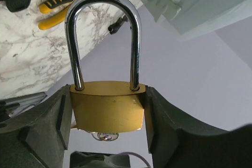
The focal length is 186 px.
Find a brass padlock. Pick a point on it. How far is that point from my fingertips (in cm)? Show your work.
Where the fingertips would meet: at (109, 90), depth ~ 14.9 cm
Brass padlock: at (106, 108), depth ~ 13.1 cm
Forward = object depth - fingertip depth = 13.1 - 14.9 = -1.8 cm
Right of the fingertips ~ -0.1 cm
Down from the fingertips ~ 1.0 cm
Total distance = sqrt(forward**2 + right**2 + down**2) = sqrt((-1.8)**2 + (-0.1)**2 + 1.0**2) = 2.1 cm
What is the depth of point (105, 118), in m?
0.134
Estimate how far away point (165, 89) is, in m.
0.807
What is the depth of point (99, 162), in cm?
23.1
